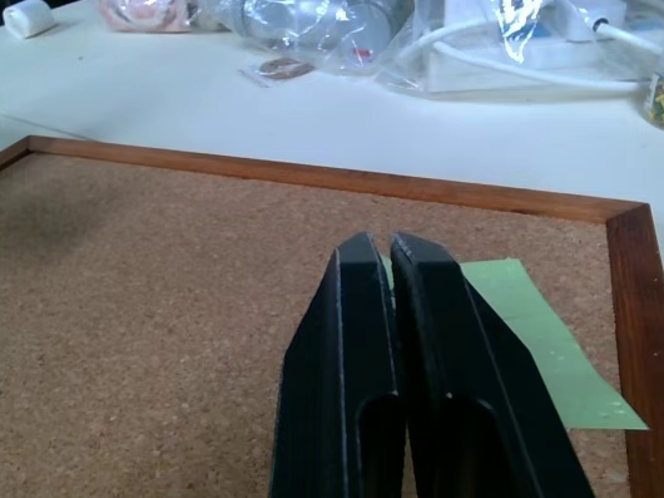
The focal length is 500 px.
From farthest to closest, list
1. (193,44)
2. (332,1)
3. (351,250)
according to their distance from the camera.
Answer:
(193,44), (332,1), (351,250)

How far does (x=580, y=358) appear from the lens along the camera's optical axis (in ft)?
0.572

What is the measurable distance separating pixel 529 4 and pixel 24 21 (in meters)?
0.608

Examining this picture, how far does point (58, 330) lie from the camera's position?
0.198m

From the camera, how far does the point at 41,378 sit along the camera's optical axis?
7.10 inches

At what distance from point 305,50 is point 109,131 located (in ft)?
0.633

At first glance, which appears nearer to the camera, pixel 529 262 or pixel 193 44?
pixel 529 262

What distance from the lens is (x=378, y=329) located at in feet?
0.222

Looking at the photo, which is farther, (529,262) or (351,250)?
(529,262)

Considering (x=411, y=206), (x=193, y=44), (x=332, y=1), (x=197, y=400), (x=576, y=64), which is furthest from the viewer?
(x=193, y=44)

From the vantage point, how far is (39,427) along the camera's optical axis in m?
0.165

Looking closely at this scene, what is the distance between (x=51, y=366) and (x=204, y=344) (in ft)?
0.190

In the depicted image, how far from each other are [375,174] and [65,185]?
0.614ft

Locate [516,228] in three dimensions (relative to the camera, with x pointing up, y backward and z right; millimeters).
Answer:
(9, -231, 86)

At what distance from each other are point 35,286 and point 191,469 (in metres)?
0.126

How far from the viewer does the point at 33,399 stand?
0.173 m

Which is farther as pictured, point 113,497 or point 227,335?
point 227,335

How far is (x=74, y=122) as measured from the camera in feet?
1.317

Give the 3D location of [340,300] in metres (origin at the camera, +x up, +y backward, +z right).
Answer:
(-0.008, -0.074, 0.001)

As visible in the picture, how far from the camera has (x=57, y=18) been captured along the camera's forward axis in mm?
703

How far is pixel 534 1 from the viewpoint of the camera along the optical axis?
0.350 meters

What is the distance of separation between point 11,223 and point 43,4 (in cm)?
52.6

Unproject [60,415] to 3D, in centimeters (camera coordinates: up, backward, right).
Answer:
(-5.7, -16.8, -9.3)
